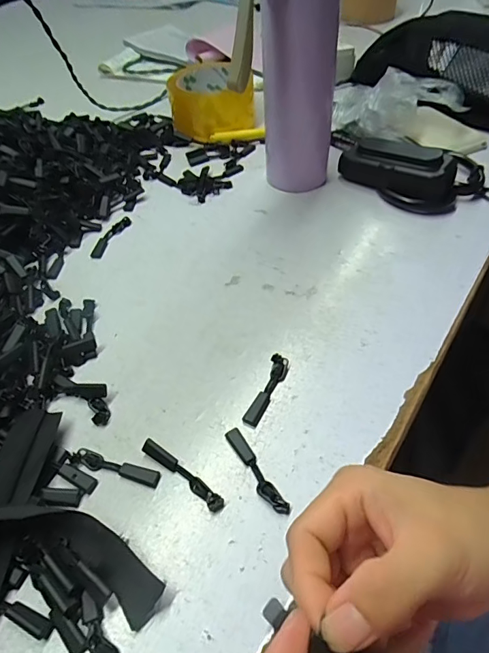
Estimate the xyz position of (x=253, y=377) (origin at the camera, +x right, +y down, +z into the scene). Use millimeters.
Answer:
(6, 36, 299)

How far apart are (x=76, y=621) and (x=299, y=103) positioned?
0.419m

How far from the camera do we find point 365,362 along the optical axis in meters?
0.303

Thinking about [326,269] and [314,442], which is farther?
[326,269]

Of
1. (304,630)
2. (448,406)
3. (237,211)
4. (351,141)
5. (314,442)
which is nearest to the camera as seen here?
(304,630)

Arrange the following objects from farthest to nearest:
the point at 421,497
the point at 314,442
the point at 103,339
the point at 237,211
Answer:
the point at 237,211 → the point at 103,339 → the point at 314,442 → the point at 421,497

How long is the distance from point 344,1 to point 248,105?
1.577 feet

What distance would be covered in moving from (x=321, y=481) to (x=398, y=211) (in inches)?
10.73

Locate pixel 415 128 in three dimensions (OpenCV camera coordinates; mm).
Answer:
(187, -217, 470)

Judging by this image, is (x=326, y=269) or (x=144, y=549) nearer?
(x=144, y=549)

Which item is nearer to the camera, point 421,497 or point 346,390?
point 421,497

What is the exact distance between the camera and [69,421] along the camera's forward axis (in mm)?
286

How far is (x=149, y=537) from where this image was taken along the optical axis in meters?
0.237

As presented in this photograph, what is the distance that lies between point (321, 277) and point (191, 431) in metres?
0.167

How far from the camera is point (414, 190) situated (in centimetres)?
39.6

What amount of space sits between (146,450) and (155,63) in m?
0.658

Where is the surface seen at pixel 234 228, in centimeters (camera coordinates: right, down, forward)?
(-0.9, -9.4, 41.1)

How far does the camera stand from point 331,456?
260 mm

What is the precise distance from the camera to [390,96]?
44.7 cm

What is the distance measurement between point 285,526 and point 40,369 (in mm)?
195

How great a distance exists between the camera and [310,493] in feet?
0.806

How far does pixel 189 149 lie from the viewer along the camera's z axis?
1.665 ft

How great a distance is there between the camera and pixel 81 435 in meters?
0.278
